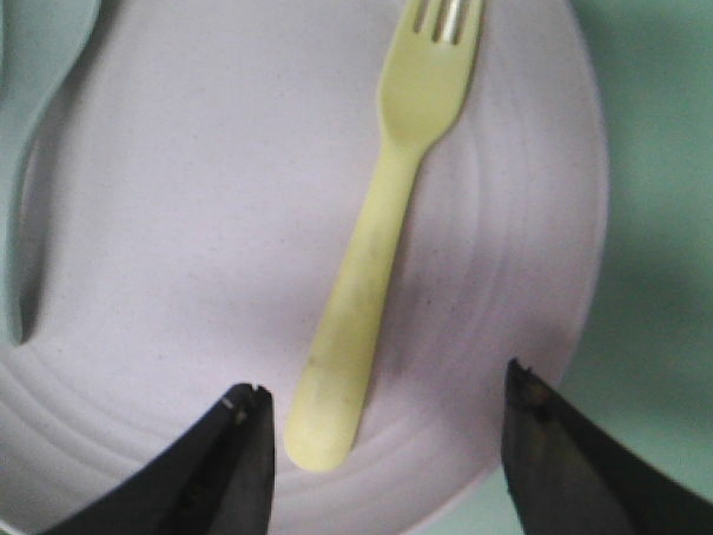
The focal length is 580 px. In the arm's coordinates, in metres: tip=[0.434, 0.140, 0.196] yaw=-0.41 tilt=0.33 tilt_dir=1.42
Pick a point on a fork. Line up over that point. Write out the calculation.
Fork: pixel (428, 65)
Where the gripper would land: (406, 353)
Error right in the image ≈ 0.010 m
Error up in the image ≈ 0.088 m
Image right, in the arm's axes = (cos(yaw), sin(yaw)) = (cos(-0.41), sin(-0.41)) = (0.917, -0.399)
Image up, in the arm's axes = (-sin(yaw), cos(yaw)) = (0.399, 0.917)
Move = error right × image right + error up × image up = 0.010 × (0.917, -0.399) + 0.088 × (0.399, 0.917) = (0.044, 0.077) m
Goal = tip + move = (0.434, 0.140) + (0.044, 0.077) = (0.478, 0.217) m
Distance to move = √(0.044² + 0.077²) = 0.089 m
Lined up before moving (within 0.02 m)? 0.089 ≥ 0.02, so no
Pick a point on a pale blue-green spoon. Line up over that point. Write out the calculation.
Pale blue-green spoon: pixel (48, 26)
Where the gripper would land: (406, 353)
Error right in the image ≈ -0.108 m
Error up in the image ≈ 0.106 m
Image right, in the arm's axes = (cos(yaw), sin(yaw)) = (cos(-0.41), sin(-0.41)) = (0.917, -0.399)
Image up, in the arm's axes = (-sin(yaw), cos(yaw)) = (0.399, 0.917)
Move = error right × image right + error up × image up = -0.108 × (0.917, -0.399) + 0.106 × (0.399, 0.917) = (-0.057, 0.140) m
Goal = tip + move = (0.434, 0.140) + (-0.057, 0.140) = (0.377, 0.280) m
Distance to move = √((-0.057)² + 0.140²) = 0.151 m
Lined up before moving (within 0.02 m)? 0.151 ≥ 0.02, so no
